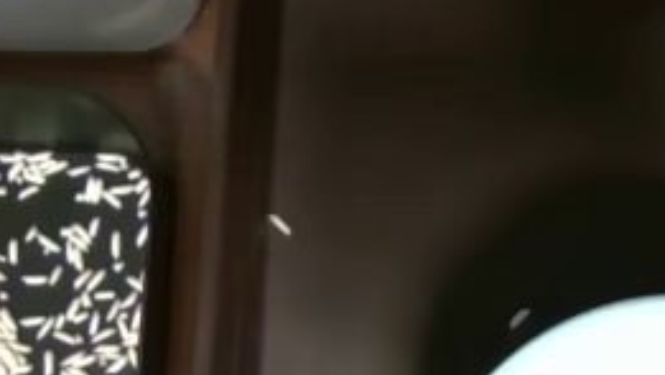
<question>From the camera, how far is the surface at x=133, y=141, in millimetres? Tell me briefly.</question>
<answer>The depth is 232 mm.</answer>
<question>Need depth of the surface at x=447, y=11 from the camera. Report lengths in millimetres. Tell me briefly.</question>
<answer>229 mm or so.</answer>
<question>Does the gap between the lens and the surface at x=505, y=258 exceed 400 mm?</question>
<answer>No.</answer>
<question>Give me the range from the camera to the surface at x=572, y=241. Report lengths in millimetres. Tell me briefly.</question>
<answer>I'd estimate 219 mm.</answer>
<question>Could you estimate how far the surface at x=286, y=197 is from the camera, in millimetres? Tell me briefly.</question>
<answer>I'd estimate 227 mm.</answer>
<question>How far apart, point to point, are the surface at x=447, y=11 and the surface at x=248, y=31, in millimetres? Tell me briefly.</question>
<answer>55 mm or so.</answer>
